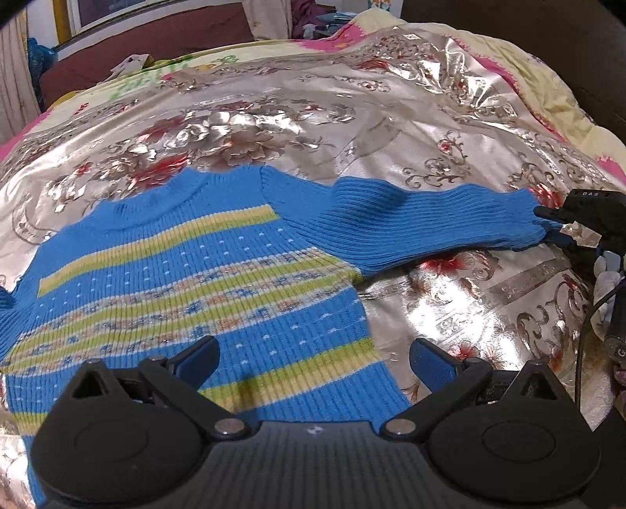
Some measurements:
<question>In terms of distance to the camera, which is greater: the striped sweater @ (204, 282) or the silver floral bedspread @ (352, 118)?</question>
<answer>I'd go with the silver floral bedspread.</answer>
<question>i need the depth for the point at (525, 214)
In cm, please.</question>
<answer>It's about 29 cm away.</answer>
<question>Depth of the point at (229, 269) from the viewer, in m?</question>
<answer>That's 0.23 m.</answer>
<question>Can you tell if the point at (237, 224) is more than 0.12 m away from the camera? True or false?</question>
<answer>true</answer>
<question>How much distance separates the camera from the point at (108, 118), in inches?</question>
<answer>About 18 in from the camera.</answer>
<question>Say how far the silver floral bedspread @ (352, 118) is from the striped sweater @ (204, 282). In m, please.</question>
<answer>Roughly 0.34 m.</answer>
